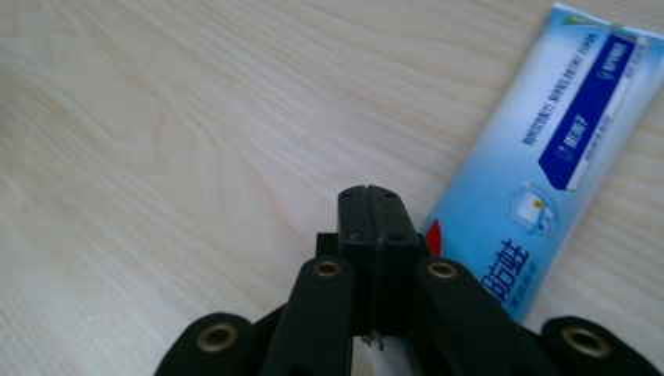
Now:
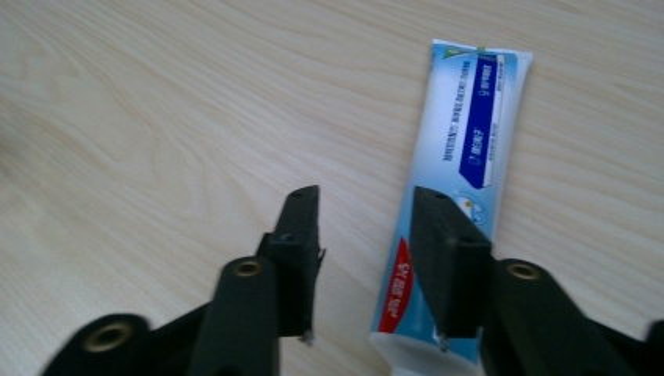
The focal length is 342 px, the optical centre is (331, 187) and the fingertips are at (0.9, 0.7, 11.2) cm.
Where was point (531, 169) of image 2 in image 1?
[642, 175]
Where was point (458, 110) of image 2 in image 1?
[561, 87]
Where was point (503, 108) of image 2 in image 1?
[626, 100]
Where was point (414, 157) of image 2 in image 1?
[477, 142]
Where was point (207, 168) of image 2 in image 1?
[222, 152]
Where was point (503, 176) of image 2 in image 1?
[599, 180]
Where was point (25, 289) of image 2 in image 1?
[1, 292]
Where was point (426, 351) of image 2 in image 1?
out of view
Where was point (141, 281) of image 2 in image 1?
[137, 290]
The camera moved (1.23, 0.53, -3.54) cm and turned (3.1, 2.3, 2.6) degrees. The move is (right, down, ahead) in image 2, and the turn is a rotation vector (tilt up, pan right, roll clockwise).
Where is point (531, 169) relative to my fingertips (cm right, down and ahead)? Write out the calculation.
Same point in image 1: (642, 175)
Lens distortion: small
Without the rotation = (642, 175) rotated by (-3.1, -2.3, -2.6) degrees = (617, 180)
Shift in x = 617 − 531 = 86 px
Pixels from centre = 617 − 331 = 286 px
Depth = (focal length × move right − pixels from centre × move ahead) / shift = (342 × 1.23 − 286 × (-3.54)) / 86 = (420.66 − (-1012.44)) / 86 = 1433.1 / 86 = 16.7 cm
Right of the camera = (x − centre x) × depth / focal length = (531 − 331) × 16.7 / 342 = 9.8 cm
Down from the camera = (y − centre y) × depth / focal length = (169 − 187) × 16.7 / 342 = -0.9 cm
Offset = (right, down, depth) − fingertips = (9.8, -0.9, 16.7) − (0.9, 0.7, 11.2) = (8.9, -1.6, 5.5) cm
If I closed now, would that point be between the fingertips? no
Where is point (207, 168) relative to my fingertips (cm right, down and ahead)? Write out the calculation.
Same point in image 1: (222, 152)
Lens distortion: small
Without the rotation = (222, 152) rotated by (-3.1, -2.3, -2.6) degrees = (206, 176)
Shift in y = 176 − 168 = 8 px, too small to triangulate
Estimated depth ≈ 18.6 cm
Right of the camera = (x − centre x) × depth / focal length = (207 − 331) × 18.6 / 342 = -6.7 cm
Down from the camera = (y − centre y) × depth / focal length = (168 − 187) × 18.6 / 342 = -1.0 cm
Offset = (right, down, depth) − fingertips = (-6.7, -1.0, 18.6) − (0.9, 0.7, 11.2) = (-7.6, -1.7, 7.4) cm
If I closed now, would that point be between the fingertips? no
